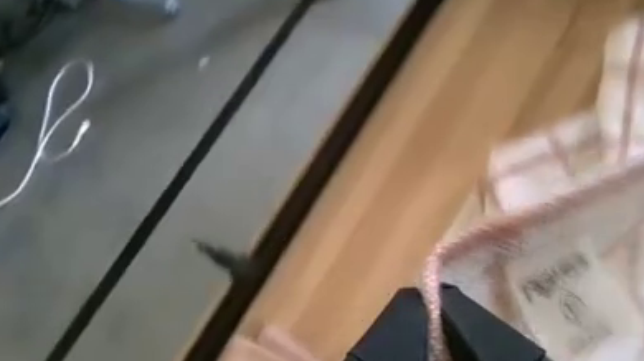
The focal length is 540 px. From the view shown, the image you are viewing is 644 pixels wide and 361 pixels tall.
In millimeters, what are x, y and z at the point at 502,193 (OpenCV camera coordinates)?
(152, 11, 439)

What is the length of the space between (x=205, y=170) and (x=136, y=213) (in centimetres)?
28.9

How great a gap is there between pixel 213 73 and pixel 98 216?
65.5 centimetres

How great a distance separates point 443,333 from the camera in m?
0.087

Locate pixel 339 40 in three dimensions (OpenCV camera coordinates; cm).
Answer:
(6.2, -45.7, 180.4)

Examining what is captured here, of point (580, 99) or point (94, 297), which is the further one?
point (94, 297)

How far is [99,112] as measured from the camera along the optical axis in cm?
226.0

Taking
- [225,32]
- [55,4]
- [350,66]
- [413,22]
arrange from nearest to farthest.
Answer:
[413,22]
[350,66]
[225,32]
[55,4]

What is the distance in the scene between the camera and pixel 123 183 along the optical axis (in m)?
1.957

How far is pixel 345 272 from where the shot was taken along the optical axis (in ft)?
1.550

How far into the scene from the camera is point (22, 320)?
72.39 inches

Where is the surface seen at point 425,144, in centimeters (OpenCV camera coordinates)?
(9.8, -3.4, 50.2)

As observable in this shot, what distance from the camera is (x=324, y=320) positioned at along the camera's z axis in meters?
0.458

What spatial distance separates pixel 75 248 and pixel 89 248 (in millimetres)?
76

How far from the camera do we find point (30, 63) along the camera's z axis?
9.088 feet

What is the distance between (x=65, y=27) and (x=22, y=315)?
1.546 m

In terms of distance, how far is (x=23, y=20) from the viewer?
3050 millimetres

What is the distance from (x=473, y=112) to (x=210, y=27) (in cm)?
187.6

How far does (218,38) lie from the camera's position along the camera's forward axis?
213.1 cm

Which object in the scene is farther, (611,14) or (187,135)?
(187,135)

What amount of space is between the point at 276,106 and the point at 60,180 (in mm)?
963

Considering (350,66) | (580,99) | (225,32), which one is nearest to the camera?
(580,99)

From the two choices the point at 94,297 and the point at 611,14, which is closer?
the point at 611,14
